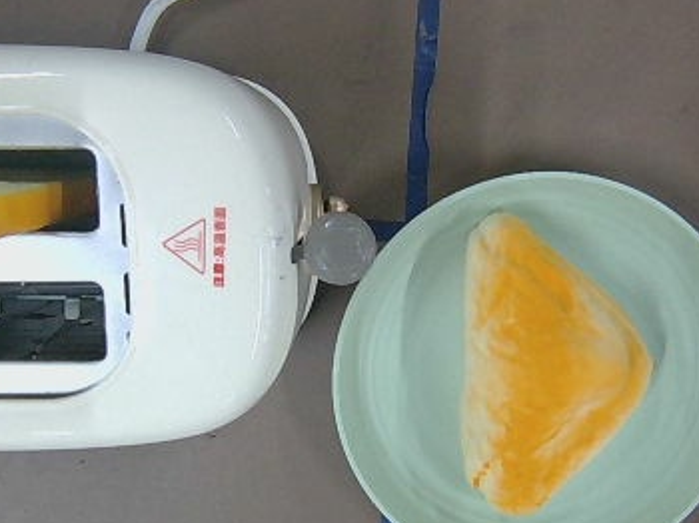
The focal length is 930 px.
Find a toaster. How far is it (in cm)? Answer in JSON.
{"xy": [140, 322], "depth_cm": 29.5}
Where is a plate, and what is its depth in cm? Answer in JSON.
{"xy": [402, 354], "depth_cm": 45.1}
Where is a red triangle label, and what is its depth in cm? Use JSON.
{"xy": [188, 244], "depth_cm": 28.9}
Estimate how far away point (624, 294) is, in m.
0.444
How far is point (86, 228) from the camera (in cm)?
29.6
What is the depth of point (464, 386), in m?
0.433
